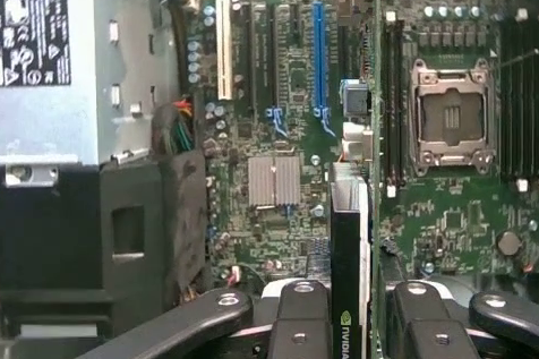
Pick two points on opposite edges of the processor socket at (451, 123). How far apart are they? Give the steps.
Actual size ≈ 8.4 cm
Edges: (450, 71), (452, 166)
Size in the image = √((452 - 450)² + (166 - 71)²) = 95 px
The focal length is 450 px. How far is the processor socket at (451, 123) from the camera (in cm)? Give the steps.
Distance = focal length × actual size / size in the image = 450 × 8.4 / 95 = 39.8 cm
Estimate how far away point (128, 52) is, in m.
0.289
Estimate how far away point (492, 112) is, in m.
0.396
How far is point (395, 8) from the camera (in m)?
0.391
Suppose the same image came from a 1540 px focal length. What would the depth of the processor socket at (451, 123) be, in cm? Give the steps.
Distance = focal length × actual size / size in the image = 1540 × 8.4 / 95 = 136.2 cm
